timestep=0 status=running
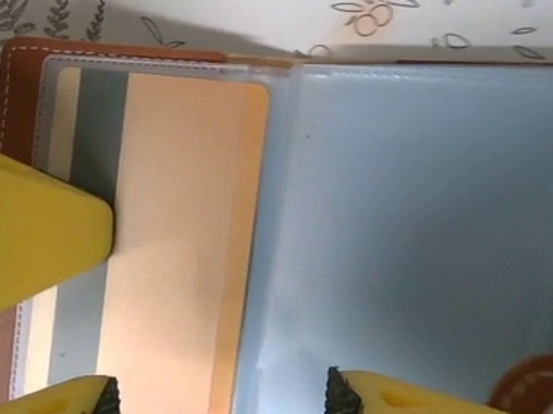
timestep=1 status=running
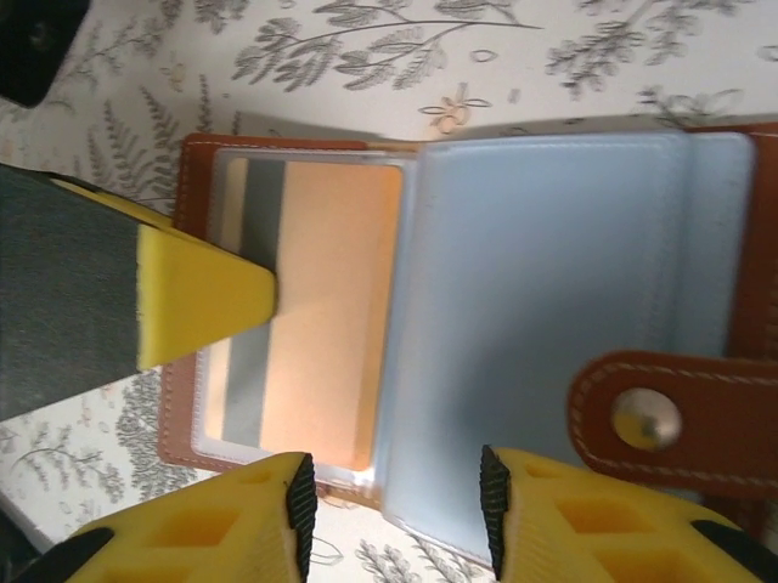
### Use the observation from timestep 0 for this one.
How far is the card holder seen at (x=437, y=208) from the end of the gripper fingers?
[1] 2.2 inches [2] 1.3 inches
1

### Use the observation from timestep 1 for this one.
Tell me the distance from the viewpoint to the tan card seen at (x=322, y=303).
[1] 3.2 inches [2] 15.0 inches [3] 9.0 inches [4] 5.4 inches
4

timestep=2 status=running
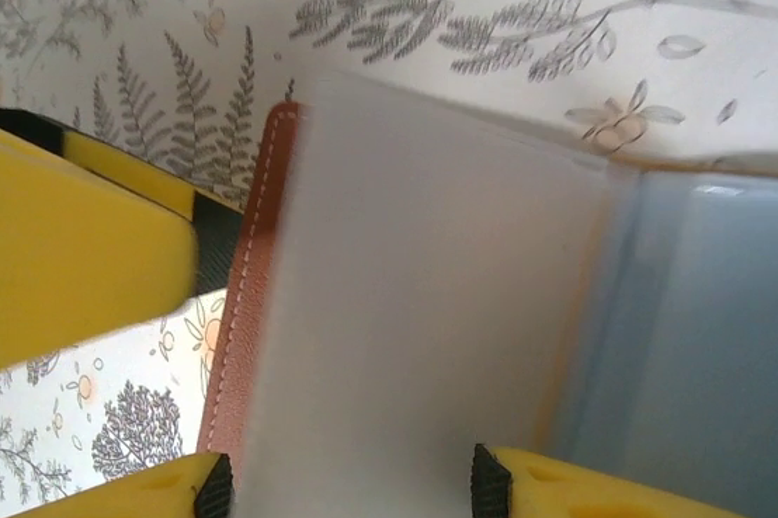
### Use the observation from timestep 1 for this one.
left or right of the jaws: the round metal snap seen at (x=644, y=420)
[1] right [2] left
1

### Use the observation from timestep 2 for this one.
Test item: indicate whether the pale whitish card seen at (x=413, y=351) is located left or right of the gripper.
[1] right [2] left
1

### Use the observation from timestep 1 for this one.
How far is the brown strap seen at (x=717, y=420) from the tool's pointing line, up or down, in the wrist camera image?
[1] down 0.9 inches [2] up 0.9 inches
2

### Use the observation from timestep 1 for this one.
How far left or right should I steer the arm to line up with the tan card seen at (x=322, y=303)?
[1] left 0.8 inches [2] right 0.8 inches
1

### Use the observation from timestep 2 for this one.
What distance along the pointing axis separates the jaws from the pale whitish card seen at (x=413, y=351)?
0.8 inches.

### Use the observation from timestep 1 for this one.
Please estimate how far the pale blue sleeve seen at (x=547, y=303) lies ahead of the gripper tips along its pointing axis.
0.9 inches.

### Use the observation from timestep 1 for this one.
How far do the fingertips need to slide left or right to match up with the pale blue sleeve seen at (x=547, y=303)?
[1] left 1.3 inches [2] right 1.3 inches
2

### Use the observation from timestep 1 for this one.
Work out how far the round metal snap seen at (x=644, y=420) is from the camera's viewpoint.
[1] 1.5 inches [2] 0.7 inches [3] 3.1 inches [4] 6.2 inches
3

